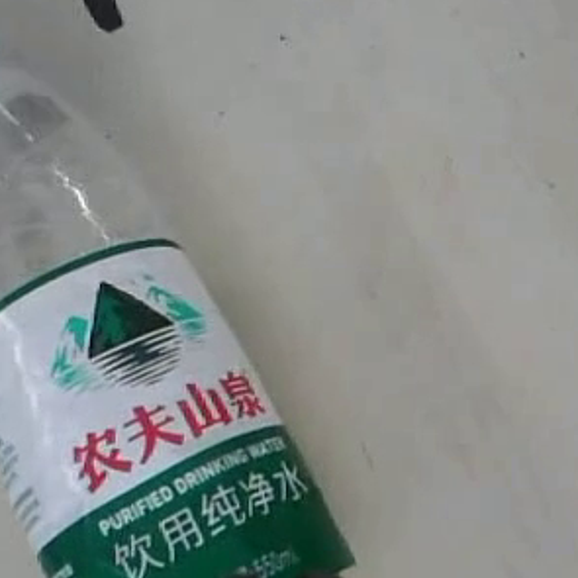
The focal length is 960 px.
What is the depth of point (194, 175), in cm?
28.4
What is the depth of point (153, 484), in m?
0.18
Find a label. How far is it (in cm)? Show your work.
Location: (155, 475)
Edges: (19, 516), (264, 394)
Size in the image = √((264 − 19)² + (516 − 394)²) = 274 px
Actual size ≈ 5.6 cm
Distance from the camera = focal length × actual size ÷ size in the image = 960 × 5.6 ÷ 274 = 19.6 cm
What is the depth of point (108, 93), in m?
0.29
